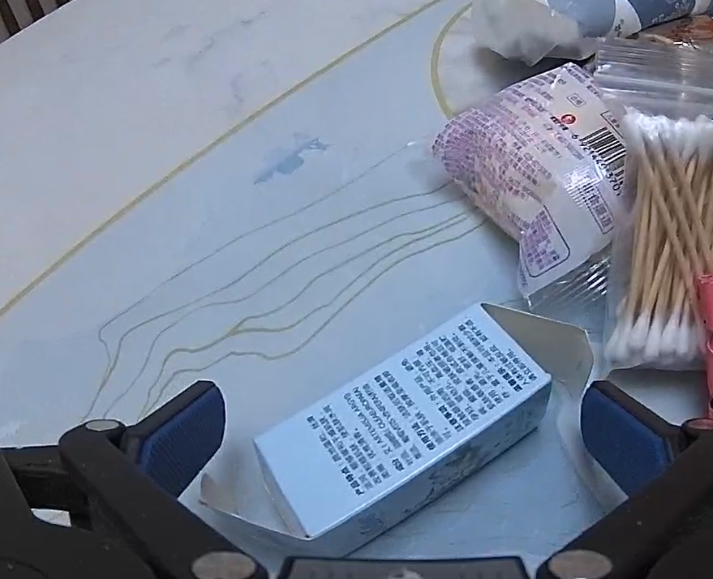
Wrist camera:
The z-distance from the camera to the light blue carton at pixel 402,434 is 5in.
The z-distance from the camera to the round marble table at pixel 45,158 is 12in.
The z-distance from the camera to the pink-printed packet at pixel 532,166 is 7in.
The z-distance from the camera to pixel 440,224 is 9in.
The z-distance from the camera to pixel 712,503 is 3in.
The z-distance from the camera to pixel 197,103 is 12in.
